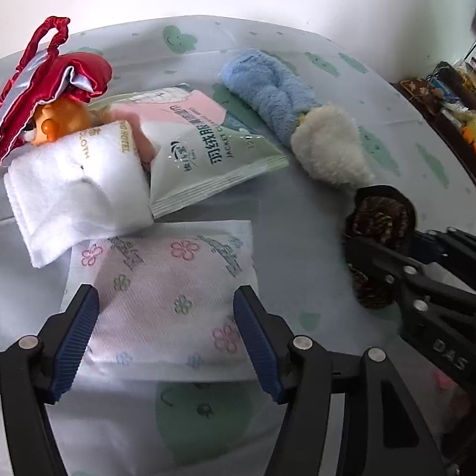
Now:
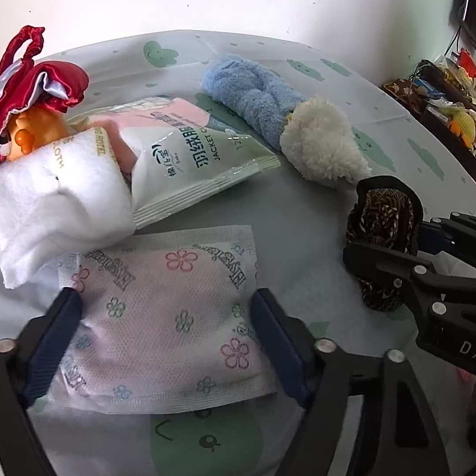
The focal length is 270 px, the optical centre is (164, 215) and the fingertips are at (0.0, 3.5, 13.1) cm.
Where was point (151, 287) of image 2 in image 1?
[156, 270]
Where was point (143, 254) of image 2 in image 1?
[152, 241]
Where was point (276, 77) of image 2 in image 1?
[292, 76]
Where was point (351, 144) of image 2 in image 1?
[357, 152]
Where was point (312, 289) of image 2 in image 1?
[307, 282]
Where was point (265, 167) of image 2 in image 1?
[274, 166]
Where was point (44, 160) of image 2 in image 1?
[70, 149]
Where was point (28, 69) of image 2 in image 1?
[54, 60]
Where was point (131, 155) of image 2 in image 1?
[151, 149]
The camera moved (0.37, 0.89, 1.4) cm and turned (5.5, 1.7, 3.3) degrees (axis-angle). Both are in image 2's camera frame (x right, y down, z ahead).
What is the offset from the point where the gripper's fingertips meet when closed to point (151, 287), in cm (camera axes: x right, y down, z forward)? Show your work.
In image 1: (156, 270)
Lens distortion: small
Corrected for the turn = (156, 270) rotated by (-5.5, -1.7, -3.3) degrees = (152, 298)
Parallax in y = 298 - 287 = 11 px
Pixels from centre = 298 - 215 = 83 px
Depth = (focal length * move down - pixels from centre * move ahead) / parallax = (270 * 0.89 - 83 * 1.4) / 11 = (240.3 - 116.2) / 11 = 124.1 / 11 = 11.3 cm
Right of the camera = (x - centre x) * depth / focal length = (151 - 164) * 11.3 / 270 = -0.5 cm
Down from the camera = (y - centre y) * depth / focal length = (287 - 215) * 11.3 / 270 = 3.0 cm
Offset = (right, down, depth) - fingertips = (-0.5, 3.0, 11.3) - (0.0, 3.5, 13.1) = (-0.5, -0.5, -1.8) cm
Between the fingers? yes
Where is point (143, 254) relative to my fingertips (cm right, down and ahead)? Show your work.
In image 1: (152, 241)
Lens distortion: small
Corrected for the turn = (152, 241) rotated by (-5.5, -1.7, -3.3) degrees = (146, 268)
Parallax in y = 268 - 254 = 14 px
Pixels from centre = 268 - 215 = 53 px
Depth = (focal length * move down - pixels from centre * move ahead) / parallax = (270 * 0.89 - 53 * 1.4) / 14 = (240.3 - 74.2) / 14 = 166.1 / 14 = 11.9 cm
Right of the camera = (x - centre x) * depth / focal length = (143 - 164) * 11.9 / 270 = -0.9 cm
Down from the camera = (y - centre y) * depth / focal length = (254 - 215) * 11.9 / 270 = 1.7 cm
Offset = (right, down, depth) - fingertips = (-0.9, 1.7, 11.9) - (0.0, 3.5, 13.1) = (-0.9, -1.8, -1.2) cm
Between the fingers? no
